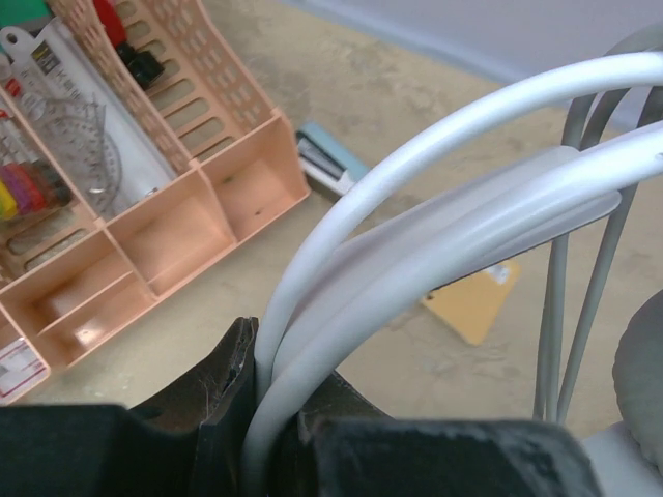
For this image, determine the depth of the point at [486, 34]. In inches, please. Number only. 20.3
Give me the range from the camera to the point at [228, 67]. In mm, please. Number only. 368
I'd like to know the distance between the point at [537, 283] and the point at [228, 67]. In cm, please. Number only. 40.2
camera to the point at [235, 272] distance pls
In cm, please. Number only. 41.0
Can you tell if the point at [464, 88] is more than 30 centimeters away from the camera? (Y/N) Y
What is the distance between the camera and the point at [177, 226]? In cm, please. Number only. 37.4
